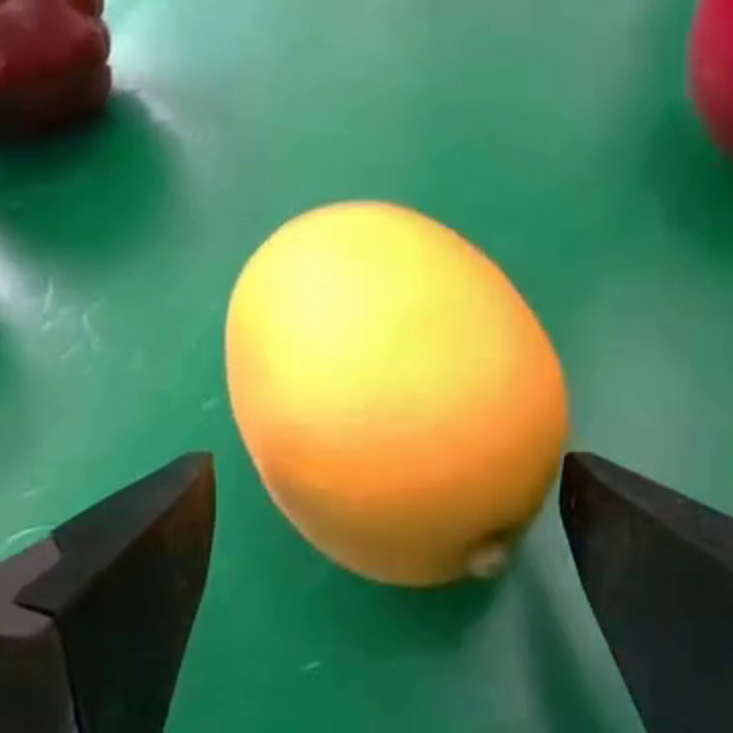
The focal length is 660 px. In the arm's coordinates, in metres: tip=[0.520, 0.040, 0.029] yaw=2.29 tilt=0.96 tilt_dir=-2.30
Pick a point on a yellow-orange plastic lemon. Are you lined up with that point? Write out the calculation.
Yellow-orange plastic lemon: at (391, 387)
Spot straight below the gripper: (397, 488)
Offset right in the picture ≈ 0.001 m
Offset up in the picture ≈ 0.006 m
Picture right, in the arm's axes = (cos(yaw), sin(yaw)) = (cos(2.29), sin(2.29)) = (-0.659, 0.752)
Picture up, in the arm's axes = (-sin(yaw), cos(yaw)) = (-0.752, -0.659)
Move = offset right · picture right + offset up · picture up = 0.001 · (-0.659, 0.752) + 0.006 · (-0.752, -0.659) = (-0.005, -0.003) m
New position = tip + move = (0.520, 0.040) + (-0.005, -0.003) = (0.515, 0.037) m
Length of the move = √((-0.005)² + (-0.003)²) = 0.006 m
Lined up (within 0.02 m)? 0.006 < 0.02, so yes
